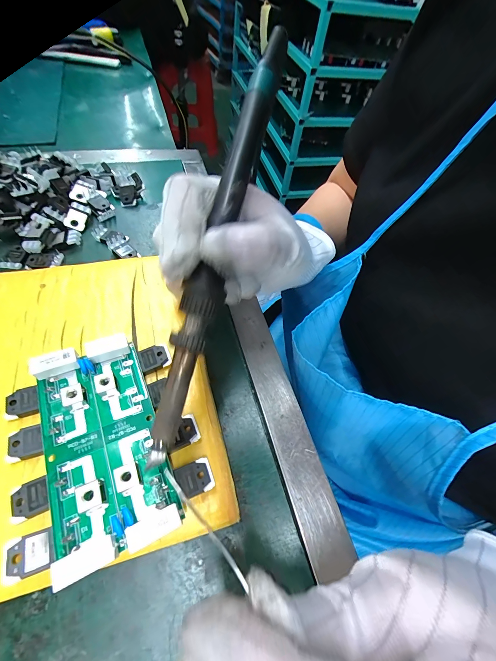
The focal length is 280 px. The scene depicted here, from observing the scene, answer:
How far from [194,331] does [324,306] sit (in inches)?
3.84

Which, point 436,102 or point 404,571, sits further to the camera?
point 436,102

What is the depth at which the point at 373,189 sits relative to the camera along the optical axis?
207mm

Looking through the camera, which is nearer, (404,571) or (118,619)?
(404,571)

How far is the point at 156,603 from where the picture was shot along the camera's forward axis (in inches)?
5.14

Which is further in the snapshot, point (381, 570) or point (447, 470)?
point (447, 470)

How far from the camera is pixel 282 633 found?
7.1cm

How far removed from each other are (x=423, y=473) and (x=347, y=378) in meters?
0.117

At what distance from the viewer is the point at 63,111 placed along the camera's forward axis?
1.221ft

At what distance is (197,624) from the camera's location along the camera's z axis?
7.6 centimetres

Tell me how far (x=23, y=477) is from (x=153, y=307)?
119 millimetres

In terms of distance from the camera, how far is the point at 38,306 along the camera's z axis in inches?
7.62

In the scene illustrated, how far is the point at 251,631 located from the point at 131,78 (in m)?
0.646

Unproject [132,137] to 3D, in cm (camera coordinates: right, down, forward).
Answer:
(-14.2, -23.7, 34.5)

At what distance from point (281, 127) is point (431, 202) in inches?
45.67

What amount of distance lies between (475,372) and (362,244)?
0.345ft

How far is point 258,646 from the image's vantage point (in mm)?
68

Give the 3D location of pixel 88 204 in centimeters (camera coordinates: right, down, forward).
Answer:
(-15.2, -12.0, 26.8)

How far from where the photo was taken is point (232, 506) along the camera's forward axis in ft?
0.479

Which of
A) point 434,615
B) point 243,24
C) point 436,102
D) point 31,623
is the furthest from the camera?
point 243,24

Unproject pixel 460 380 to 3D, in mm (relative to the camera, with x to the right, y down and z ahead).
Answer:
(116, 28, 154)

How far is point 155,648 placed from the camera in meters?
0.123

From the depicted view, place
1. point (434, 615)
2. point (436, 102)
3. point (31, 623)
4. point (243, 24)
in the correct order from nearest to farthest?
point (434, 615), point (31, 623), point (436, 102), point (243, 24)
